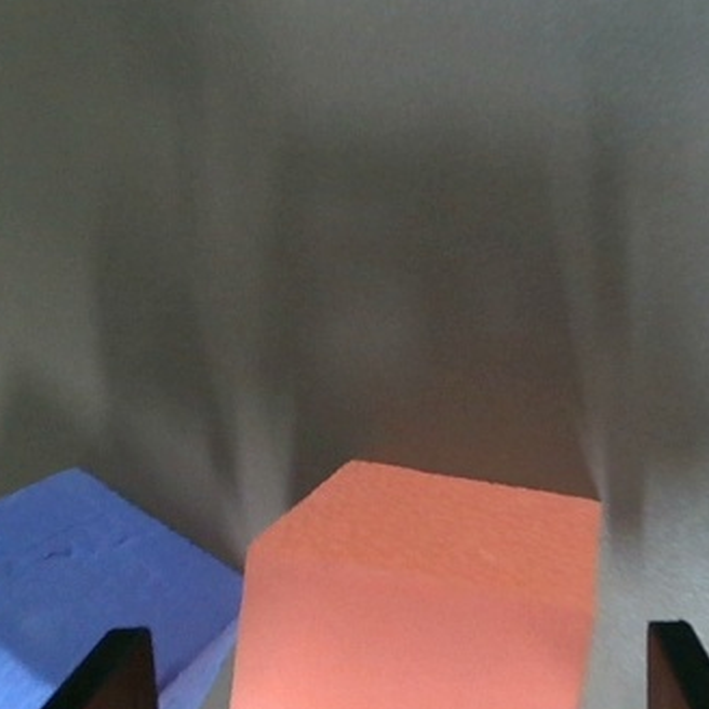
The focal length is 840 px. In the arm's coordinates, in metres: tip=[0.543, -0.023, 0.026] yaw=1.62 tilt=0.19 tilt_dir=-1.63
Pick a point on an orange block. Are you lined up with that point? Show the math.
Orange block: pixel (418, 623)
Where the gripper would land: (403, 634)
Error right in the image ≈ 0.010 m
Error up in the image ≈ 0.016 m
Image right, in the arm's axes = (cos(yaw), sin(yaw)) = (cos(1.62), sin(1.62)) = (-0.049, 0.999)
Image up, in the arm's axes = (-sin(yaw), cos(yaw)) = (-0.999, -0.049)
Move = error right * image right + error up * image up = 0.010 * (-0.049, 0.999) + 0.016 * (-0.999, -0.049) = (-0.016, 0.009) m
Target = tip + move = (0.543, -0.023) + (-0.016, 0.009) = (0.527, -0.014) m
Distance to move = sqrt((-0.016)^2 + 0.009^2) = 0.018 m
Lined up (within 0.02 m)? 0.018 < 0.02, so yes
